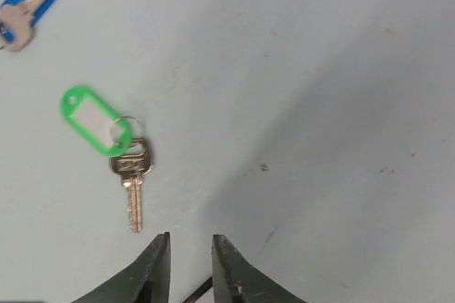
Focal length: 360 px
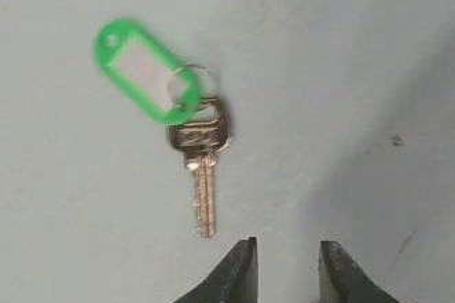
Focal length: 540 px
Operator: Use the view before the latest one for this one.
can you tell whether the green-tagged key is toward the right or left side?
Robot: Left.
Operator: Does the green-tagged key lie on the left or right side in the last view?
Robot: Left.
